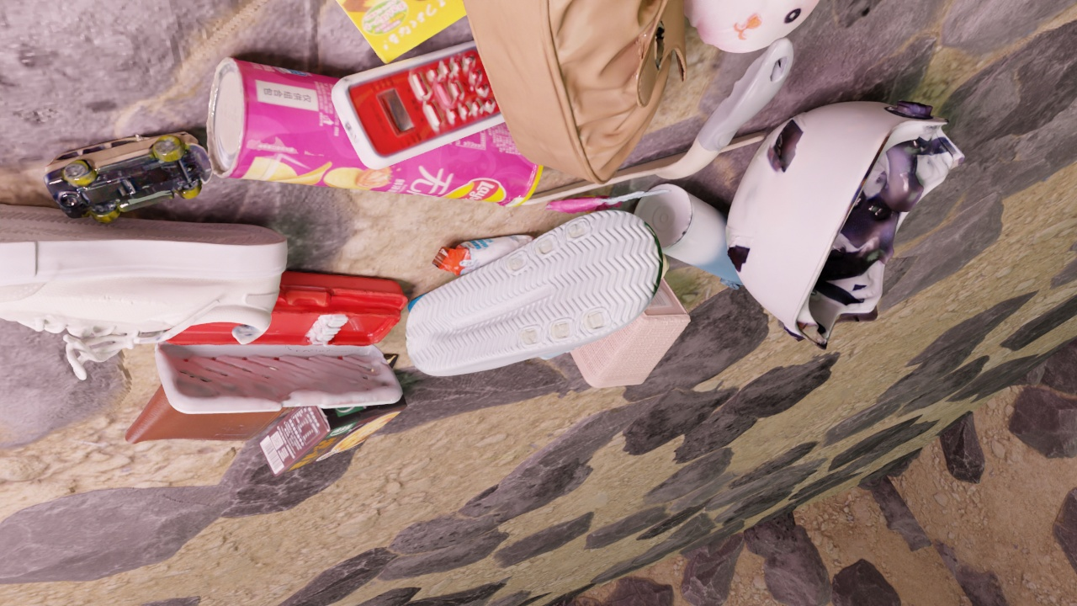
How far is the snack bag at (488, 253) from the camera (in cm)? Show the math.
Edge pixels: (434, 265), (533, 237)
Physical span ≈ 9.3 cm
Apparent span = √((533 − 434)² + (265 − 237)²) = 103 px
Focal length ≈ 770 px
Depth = focal length × physical span ÷ apparent span = 770 × 9.3 ÷ 103 = 69.5 cm
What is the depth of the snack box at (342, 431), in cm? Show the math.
Edge pixels: (262, 450), (406, 402)
Physical span ≈ 15.5 cm
Apparent span = √((406 − 262)² + (450 − 402)²) = 152 px
Depth = focal length × physical span ÷ apparent span = 770 × 15.5 ÷ 152 = 78.5 cm
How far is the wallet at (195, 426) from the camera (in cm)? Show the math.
Edge pixels: (139, 415), (283, 411)
Physical span ≈ 13.6 cm
Apparent span = √((283 − 139)² + (415 − 411)²) = 144 px
Depth = focal length × physical span ÷ apparent span = 770 × 13.6 ÷ 144 = 72.7 cm
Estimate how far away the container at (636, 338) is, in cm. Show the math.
Edge pixels: (586, 382), (683, 306)
Physical span ≈ 13.8 cm
Apparent span = √((683 − 586)² + (382 − 306)²) = 123 px
Depth = focal length × physical span ÷ apparent span = 770 × 13.8 ÷ 123 = 86.4 cm
